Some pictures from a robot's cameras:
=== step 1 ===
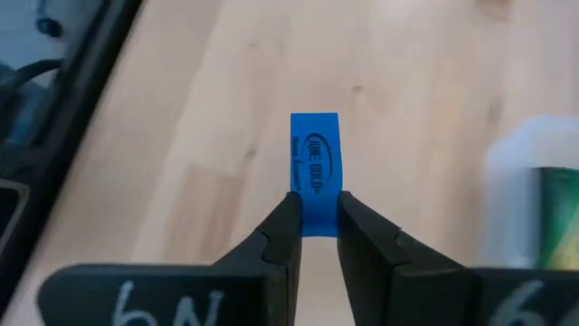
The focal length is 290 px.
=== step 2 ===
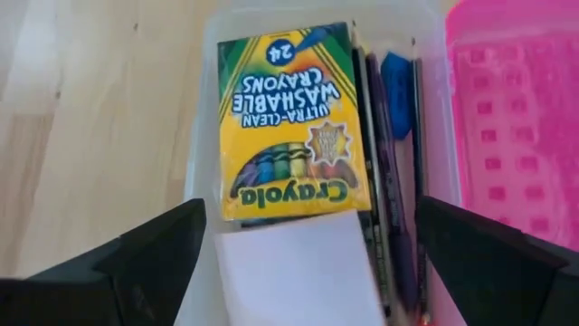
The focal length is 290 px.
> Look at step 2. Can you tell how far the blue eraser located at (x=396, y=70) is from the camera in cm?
17.5
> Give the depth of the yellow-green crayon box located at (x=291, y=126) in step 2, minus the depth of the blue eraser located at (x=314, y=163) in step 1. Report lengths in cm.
3.3
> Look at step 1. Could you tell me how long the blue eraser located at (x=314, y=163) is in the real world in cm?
4.8
